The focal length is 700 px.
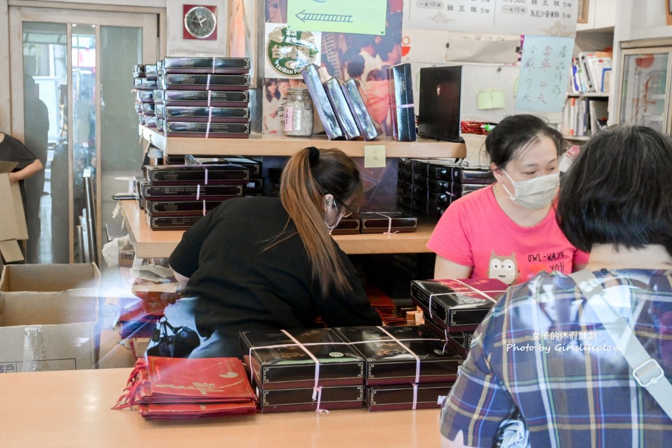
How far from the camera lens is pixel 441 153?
292cm

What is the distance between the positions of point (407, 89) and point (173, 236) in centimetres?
112

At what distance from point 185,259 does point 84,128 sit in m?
4.17

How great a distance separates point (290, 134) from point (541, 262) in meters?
1.21

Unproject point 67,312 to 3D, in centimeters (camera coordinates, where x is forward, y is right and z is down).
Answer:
(276, -106, 35)

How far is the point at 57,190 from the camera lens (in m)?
6.07

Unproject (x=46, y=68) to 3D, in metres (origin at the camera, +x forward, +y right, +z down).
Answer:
(5.87, -2.43, -1.31)

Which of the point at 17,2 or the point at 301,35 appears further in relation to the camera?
the point at 17,2

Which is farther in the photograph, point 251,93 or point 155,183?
point 251,93

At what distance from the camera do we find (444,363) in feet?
5.33

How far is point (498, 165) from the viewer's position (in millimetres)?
2385

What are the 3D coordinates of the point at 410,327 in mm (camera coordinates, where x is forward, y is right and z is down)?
(1821, 194, 269)

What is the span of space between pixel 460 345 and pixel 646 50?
4355 mm

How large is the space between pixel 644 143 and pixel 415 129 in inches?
72.6

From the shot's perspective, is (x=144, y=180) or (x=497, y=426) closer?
(x=497, y=426)

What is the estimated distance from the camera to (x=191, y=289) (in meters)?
2.15

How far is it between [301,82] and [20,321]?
60.3 inches

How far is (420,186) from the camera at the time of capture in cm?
330

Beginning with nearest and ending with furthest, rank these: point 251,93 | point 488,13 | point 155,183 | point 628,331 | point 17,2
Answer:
point 628,331 < point 155,183 < point 251,93 < point 488,13 < point 17,2

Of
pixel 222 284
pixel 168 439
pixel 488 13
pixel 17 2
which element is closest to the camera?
pixel 168 439

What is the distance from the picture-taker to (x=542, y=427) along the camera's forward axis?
1043mm

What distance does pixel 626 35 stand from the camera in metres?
5.29

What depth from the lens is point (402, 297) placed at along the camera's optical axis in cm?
313
